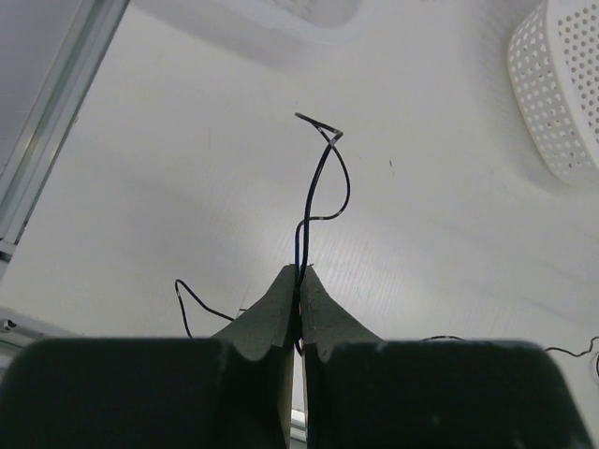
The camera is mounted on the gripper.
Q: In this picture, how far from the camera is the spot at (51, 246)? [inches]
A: about 13.2in
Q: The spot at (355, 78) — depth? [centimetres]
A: about 37.5cm
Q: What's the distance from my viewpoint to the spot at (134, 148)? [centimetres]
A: about 34.4cm
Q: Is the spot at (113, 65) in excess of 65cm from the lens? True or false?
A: false
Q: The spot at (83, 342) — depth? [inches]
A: about 1.3in
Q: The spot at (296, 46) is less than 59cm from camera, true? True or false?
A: true
